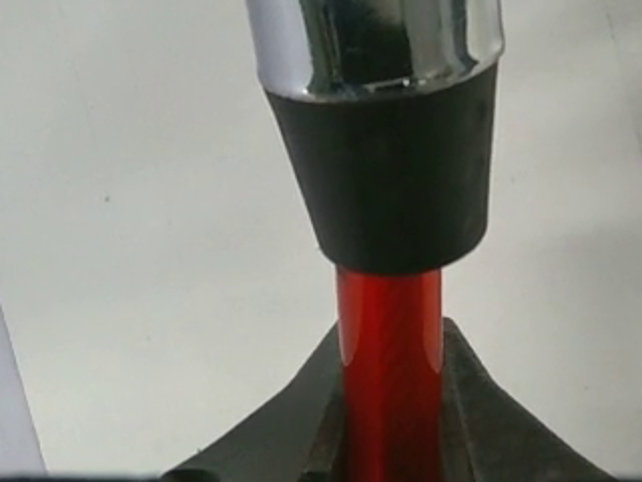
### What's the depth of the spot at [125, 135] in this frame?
approximately 0.411 meters

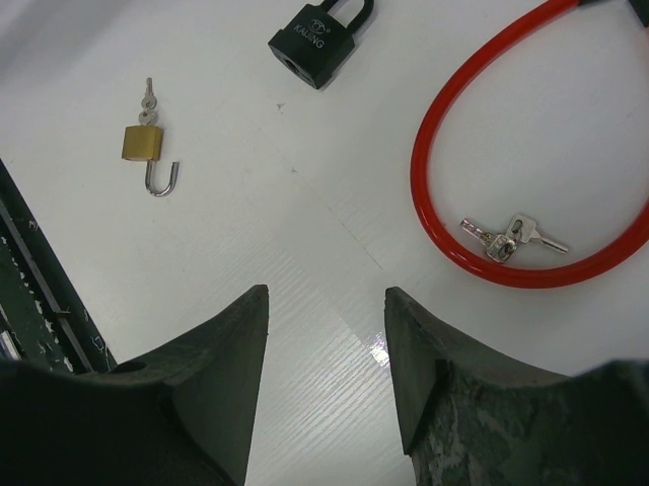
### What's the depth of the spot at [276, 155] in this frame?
approximately 0.336 meters

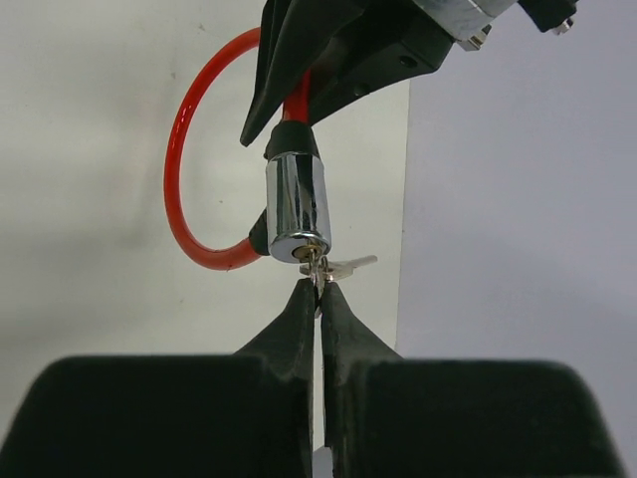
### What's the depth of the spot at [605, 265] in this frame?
approximately 0.532 meters

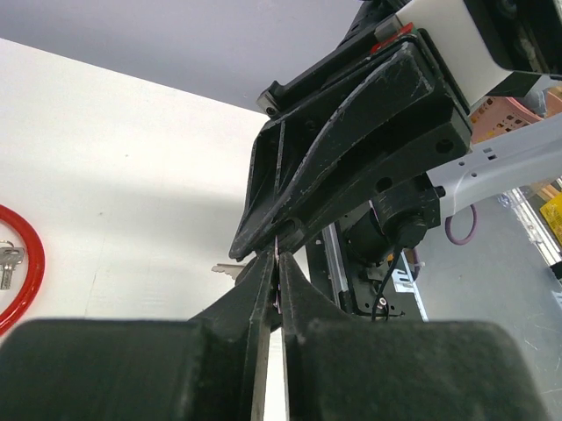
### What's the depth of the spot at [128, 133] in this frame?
approximately 0.451 meters

